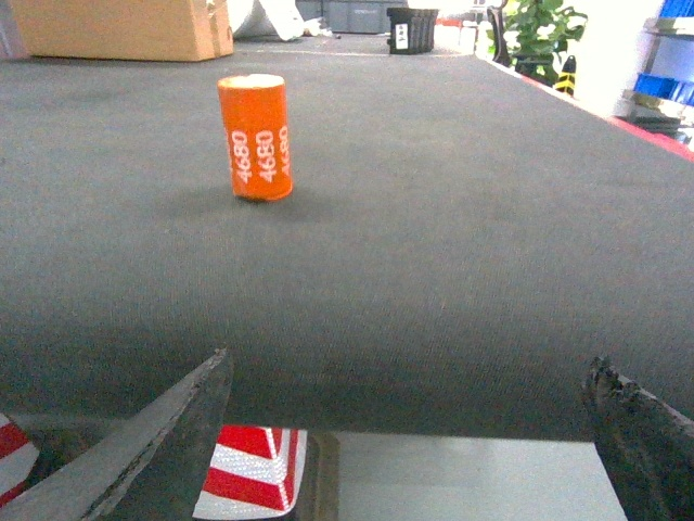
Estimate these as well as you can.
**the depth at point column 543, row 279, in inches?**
9.5 in.

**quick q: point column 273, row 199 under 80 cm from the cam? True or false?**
True.

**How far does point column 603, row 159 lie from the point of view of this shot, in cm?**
43.7 cm.

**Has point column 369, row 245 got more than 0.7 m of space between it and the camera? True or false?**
False.

